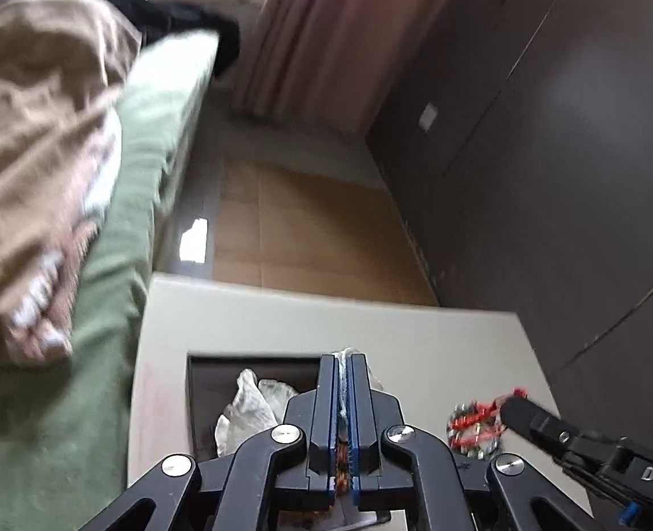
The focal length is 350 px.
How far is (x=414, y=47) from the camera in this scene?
1290mm

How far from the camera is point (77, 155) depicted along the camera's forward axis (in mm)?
296

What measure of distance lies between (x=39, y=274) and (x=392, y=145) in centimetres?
144.9

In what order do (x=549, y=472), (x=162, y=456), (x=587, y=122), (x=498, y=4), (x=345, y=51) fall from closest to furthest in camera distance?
(x=162, y=456)
(x=549, y=472)
(x=587, y=122)
(x=498, y=4)
(x=345, y=51)

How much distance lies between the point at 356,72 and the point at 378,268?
894mm

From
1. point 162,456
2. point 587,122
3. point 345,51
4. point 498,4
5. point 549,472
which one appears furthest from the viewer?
point 345,51

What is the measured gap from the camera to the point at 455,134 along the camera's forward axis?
107.7cm

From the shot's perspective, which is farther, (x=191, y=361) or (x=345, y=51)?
(x=345, y=51)

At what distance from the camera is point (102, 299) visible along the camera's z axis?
0.250 m

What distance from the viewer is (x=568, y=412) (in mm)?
589

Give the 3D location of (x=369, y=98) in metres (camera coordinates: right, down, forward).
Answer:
(0.187, -0.756, 1.455)

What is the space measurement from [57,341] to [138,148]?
29.7cm

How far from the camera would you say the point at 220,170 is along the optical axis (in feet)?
3.766

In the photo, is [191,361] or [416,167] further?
[416,167]

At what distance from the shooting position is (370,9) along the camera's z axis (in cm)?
114.8

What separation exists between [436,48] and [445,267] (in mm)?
918

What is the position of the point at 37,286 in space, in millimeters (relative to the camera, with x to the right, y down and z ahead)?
(-210, 13, 191)

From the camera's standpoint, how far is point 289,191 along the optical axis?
47.29 inches

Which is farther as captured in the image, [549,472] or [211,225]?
[211,225]

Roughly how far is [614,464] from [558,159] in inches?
32.96

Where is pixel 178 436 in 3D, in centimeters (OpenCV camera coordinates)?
(-9.9, 11.2, 19.8)

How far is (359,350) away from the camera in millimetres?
305

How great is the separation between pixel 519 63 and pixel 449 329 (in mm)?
926
